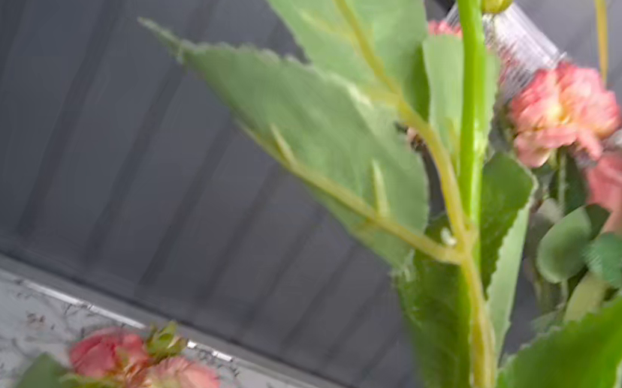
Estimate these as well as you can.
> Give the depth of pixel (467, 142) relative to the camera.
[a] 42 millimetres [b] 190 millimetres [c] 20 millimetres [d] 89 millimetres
d
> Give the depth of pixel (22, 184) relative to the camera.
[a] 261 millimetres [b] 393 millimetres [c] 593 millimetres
c
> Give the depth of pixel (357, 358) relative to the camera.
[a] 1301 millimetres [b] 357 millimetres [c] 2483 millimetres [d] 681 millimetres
d
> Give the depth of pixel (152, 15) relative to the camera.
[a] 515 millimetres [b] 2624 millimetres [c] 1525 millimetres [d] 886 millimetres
a
